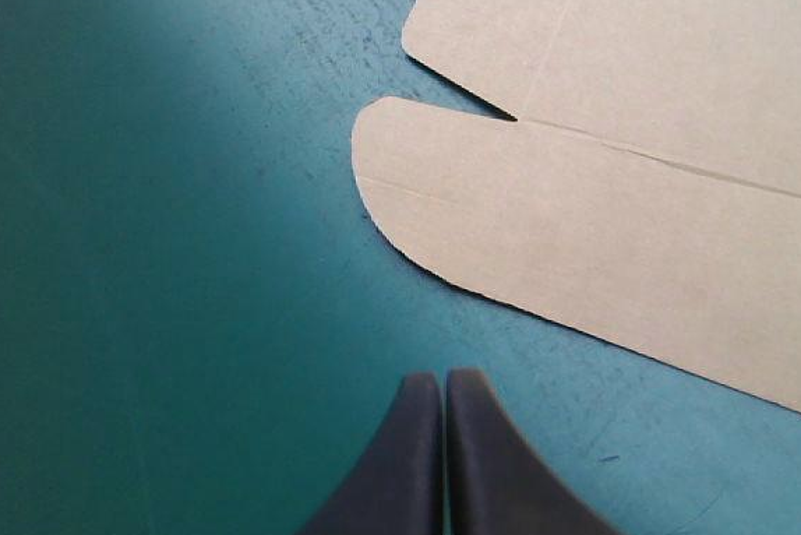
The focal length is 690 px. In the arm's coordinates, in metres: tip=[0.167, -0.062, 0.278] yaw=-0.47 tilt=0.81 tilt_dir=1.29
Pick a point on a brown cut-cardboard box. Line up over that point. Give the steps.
Brown cut-cardboard box: at (677, 203)
Where the gripper would land: (536, 503)
Gap right in the picture ≈ 0.082 m
Gap up in the picture ≈ 0.136 m
Picture right, in the arm's axes = (cos(yaw), sin(yaw)) = (cos(-0.47), sin(-0.47)) = (0.892, -0.453)
Picture up, in the arm's axes = (-sin(yaw), cos(yaw)) = (0.453, 0.892)
Move = gap right × picture right + gap up × picture up = 0.082 × (0.892, -0.453) + 0.136 × (0.453, 0.892) = (0.135, 0.084) m
New position = tip + move = (0.167, -0.062) + (0.135, 0.084) = (0.302, 0.022) m
Distance to move = √(0.135² + 0.084²) = 0.159 m
Lined up already (within 0.02 m)? 0.159 ≥ 0.02, so no
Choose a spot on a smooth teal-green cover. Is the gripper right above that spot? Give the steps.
Smooth teal-green cover: at (211, 326)
Where the gripper would land: (536, 503)
Gap right in the picture ≈ -0.174 m
Gap up in the picture ≈ 0.101 m
Picture right, in the arm's axes = (cos(yaw), sin(yaw)) = (cos(-0.47), sin(-0.47)) = (0.892, -0.453)
Picture up, in the arm's axes = (-sin(yaw), cos(yaw)) = (0.453, 0.892)
Move = gap right × picture right + gap up × picture up = -0.174 × (0.892, -0.453) + 0.101 × (0.453, 0.892) = (-0.109, 0.169) m
New position = tip + move = (0.167, -0.062) + (-0.109, 0.169) = (0.058, 0.107) m
Distance to move = √((-0.109)² + 0.169²) = 0.201 m
Lined up (within 0.02 m)? 0.201 ≥ 0.02, so no
